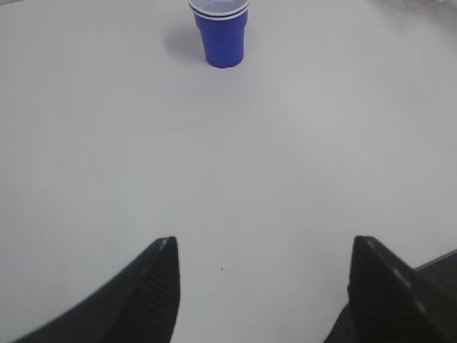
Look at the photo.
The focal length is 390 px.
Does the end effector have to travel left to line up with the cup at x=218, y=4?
yes

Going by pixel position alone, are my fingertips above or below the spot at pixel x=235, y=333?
above

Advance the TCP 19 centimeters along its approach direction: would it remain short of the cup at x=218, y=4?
yes

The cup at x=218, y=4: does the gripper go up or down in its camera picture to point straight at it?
up

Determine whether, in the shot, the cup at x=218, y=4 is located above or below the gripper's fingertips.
above

